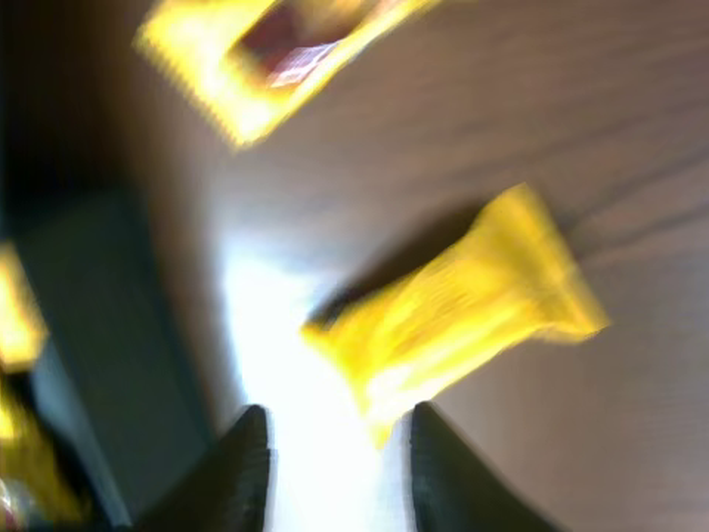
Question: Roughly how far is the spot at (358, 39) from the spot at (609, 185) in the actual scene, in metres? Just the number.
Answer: 0.120

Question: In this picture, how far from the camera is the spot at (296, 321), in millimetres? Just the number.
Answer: 228

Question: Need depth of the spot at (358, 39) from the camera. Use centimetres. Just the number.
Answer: 15.5

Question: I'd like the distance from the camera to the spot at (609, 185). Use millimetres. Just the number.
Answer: 201

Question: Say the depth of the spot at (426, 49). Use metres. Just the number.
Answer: 0.179

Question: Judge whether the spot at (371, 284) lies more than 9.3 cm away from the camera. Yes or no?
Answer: yes

